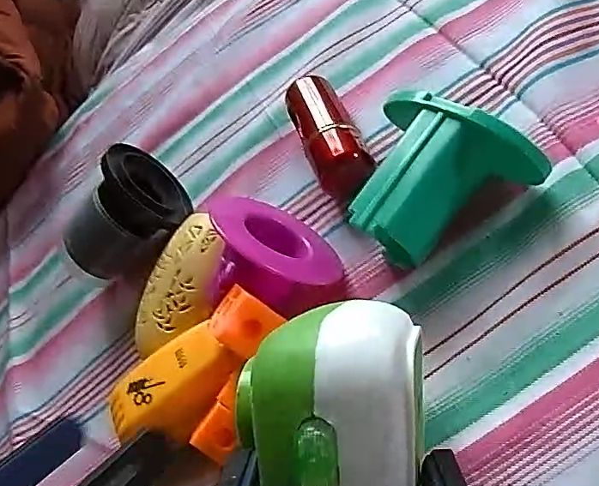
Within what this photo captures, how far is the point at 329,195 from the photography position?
233 mm

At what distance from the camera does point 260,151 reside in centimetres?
27.8

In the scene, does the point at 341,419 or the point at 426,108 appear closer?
the point at 341,419

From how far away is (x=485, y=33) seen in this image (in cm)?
24.1

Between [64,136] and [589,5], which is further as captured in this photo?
[64,136]

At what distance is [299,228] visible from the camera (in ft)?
0.69

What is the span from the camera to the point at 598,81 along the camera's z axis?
197 mm

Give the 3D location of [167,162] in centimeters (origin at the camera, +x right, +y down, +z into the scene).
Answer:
(-8.1, -5.1, 31.7)

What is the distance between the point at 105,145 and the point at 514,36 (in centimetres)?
28.3

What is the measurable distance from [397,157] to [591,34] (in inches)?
4.94

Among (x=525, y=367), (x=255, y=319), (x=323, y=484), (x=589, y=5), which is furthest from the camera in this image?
(x=589, y=5)

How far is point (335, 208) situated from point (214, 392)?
96mm

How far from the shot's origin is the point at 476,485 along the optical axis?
149 mm

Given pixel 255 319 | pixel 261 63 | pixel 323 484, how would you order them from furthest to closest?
pixel 261 63
pixel 255 319
pixel 323 484

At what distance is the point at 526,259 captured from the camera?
0.18 meters

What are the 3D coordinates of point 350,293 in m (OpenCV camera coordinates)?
(0.020, 0.020, 0.210)

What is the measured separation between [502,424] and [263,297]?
0.10 m

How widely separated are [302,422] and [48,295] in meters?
0.28

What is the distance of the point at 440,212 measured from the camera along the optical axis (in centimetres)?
18.5

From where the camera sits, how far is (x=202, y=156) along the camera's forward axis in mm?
302

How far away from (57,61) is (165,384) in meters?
0.51

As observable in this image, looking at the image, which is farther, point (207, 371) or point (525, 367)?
point (207, 371)

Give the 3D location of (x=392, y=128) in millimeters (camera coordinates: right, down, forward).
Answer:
(43, -54, 241)
